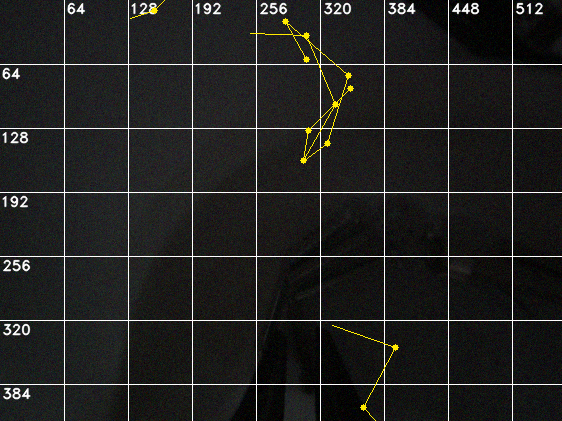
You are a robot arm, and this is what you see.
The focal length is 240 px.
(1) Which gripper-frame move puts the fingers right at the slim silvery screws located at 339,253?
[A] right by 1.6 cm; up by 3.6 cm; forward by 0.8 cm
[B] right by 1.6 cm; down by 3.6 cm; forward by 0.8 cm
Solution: A
